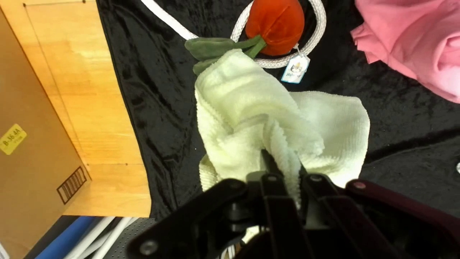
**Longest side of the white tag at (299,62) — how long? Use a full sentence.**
In the real world, the longest dimension of the white tag at (299,62) is about 46 mm.

